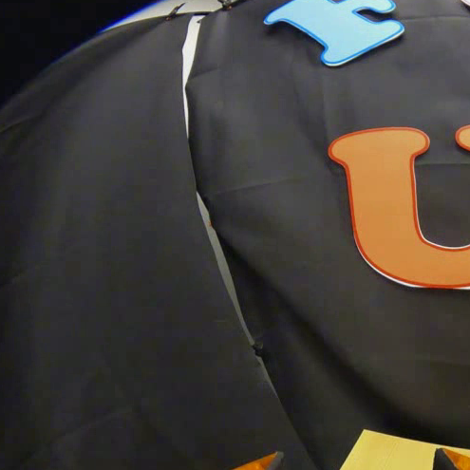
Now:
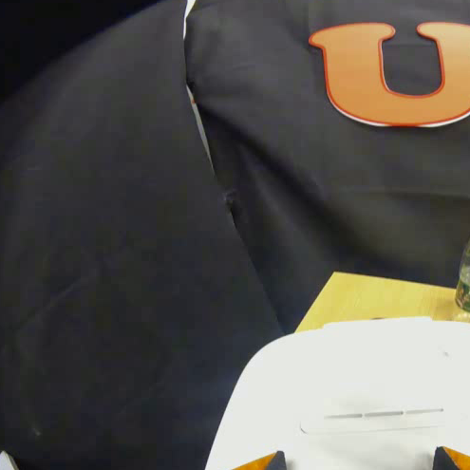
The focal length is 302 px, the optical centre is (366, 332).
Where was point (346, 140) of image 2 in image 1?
[378, 301]
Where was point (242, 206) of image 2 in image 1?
[272, 351]
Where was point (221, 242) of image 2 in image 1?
[252, 385]
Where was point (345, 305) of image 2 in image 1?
[377, 461]
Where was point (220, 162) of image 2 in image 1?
[247, 303]
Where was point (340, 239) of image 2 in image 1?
[372, 405]
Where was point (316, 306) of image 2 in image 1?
[350, 460]
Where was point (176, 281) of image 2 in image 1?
[208, 423]
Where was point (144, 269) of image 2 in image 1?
[175, 412]
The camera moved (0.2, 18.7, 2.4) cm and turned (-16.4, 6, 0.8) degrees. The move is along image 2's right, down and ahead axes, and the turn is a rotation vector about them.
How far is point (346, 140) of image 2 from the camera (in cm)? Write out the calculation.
In image 1: (378, 301)
Lens distortion: too large to triangulate
Depth by eye ≈ 41.6 cm
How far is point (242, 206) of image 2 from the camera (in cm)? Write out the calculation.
In image 1: (272, 351)
Lens distortion: too large to triangulate
Depth by eye ≈ 57.3 cm
